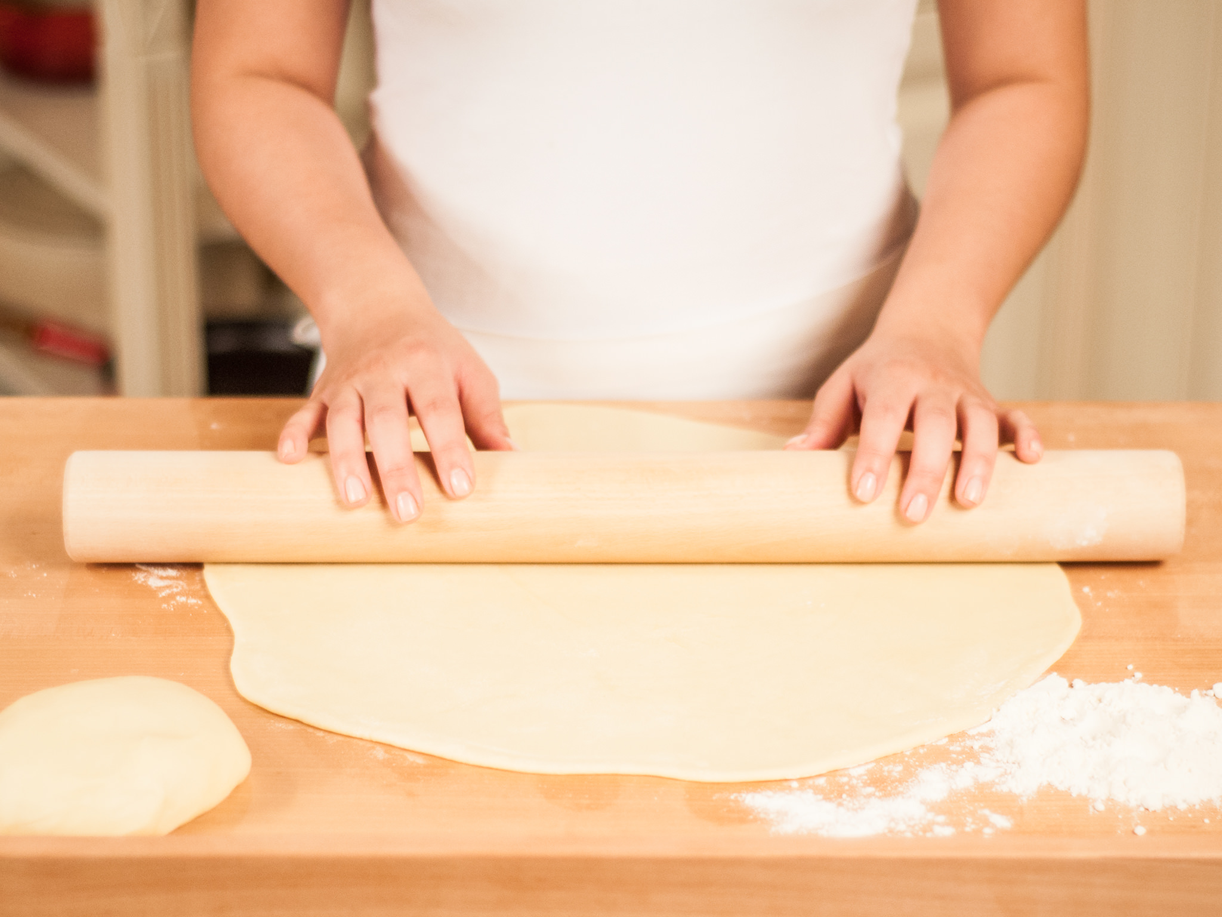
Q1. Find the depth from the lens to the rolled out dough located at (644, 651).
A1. 61.2 cm

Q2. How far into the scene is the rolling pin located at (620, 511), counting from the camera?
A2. 66.5 cm

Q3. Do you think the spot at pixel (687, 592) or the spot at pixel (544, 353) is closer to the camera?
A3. The spot at pixel (687, 592)

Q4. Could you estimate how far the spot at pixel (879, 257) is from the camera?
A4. 88.6 cm

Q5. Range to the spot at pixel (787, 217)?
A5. 85.3 cm

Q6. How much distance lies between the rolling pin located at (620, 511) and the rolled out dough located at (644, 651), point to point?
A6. 7.8 cm

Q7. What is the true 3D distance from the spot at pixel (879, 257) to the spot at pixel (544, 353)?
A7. 20.9 cm

